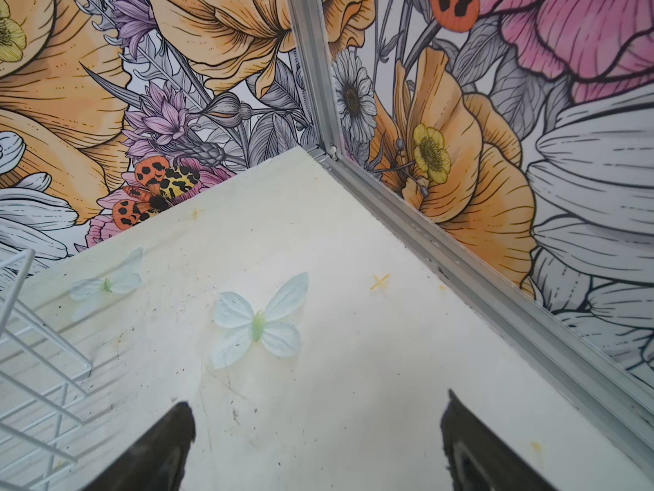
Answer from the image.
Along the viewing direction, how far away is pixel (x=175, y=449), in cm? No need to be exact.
8 cm.

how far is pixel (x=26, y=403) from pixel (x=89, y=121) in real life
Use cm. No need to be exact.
My estimate is 32 cm.

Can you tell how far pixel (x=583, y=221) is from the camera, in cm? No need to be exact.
20 cm or so.

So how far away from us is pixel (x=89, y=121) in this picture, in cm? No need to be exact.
That's 36 cm.

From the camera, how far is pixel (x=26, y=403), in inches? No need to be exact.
It's about 10 in away.

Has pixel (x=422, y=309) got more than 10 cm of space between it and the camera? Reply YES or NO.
YES

